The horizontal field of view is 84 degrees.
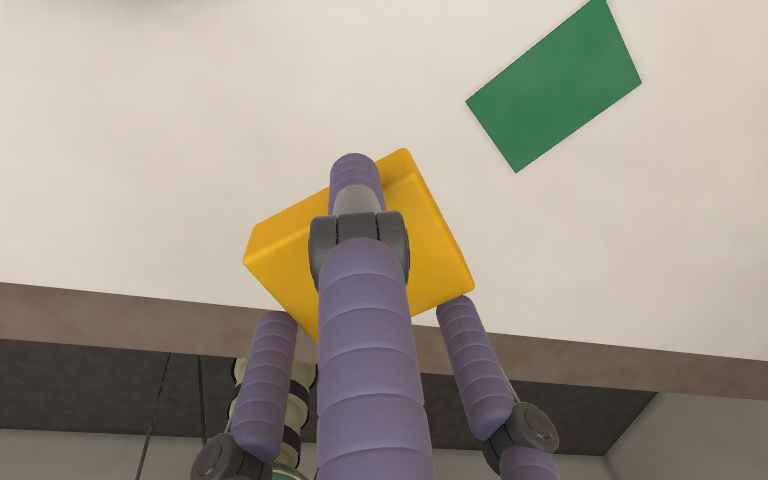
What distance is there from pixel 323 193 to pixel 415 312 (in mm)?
51

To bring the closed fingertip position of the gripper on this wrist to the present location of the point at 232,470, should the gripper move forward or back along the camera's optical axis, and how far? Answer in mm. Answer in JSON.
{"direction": "back", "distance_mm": 30}

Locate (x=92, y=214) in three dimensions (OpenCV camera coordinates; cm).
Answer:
(-21.1, -1.8, 30.7)

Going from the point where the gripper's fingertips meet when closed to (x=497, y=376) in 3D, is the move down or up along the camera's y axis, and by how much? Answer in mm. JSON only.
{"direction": "down", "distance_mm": 21}

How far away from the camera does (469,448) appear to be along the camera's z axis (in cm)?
188.0

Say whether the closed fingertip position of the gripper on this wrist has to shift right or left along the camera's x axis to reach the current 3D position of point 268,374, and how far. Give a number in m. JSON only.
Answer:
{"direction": "left", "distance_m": 0.027}

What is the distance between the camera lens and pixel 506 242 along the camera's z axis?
1.156 ft

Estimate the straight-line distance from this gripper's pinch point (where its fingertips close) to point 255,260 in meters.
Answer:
0.035

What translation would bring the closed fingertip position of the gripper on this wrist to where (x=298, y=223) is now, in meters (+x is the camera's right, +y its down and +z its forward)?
(-0.020, -0.022, -0.002)

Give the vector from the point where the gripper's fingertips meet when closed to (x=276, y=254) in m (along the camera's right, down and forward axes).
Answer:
(-0.027, -0.013, -0.003)

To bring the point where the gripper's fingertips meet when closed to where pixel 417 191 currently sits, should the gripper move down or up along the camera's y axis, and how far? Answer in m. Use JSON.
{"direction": "up", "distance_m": 0.031}

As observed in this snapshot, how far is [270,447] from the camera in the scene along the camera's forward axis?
0.108m

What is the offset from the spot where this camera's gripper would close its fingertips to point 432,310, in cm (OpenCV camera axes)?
(5.0, 4.7, 25.6)

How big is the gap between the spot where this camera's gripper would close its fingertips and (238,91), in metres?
0.197

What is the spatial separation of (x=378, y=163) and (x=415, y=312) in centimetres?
5.2

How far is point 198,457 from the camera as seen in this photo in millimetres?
108

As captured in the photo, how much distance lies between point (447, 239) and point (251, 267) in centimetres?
6.1

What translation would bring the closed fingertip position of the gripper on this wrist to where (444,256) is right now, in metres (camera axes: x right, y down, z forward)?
(0.025, -0.012, 0.003)

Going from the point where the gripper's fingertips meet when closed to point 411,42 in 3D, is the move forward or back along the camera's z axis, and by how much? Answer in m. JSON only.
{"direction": "forward", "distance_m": 0.131}

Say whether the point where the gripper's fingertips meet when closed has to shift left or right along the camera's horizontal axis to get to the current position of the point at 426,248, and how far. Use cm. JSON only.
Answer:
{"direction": "right", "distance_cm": 1.9}
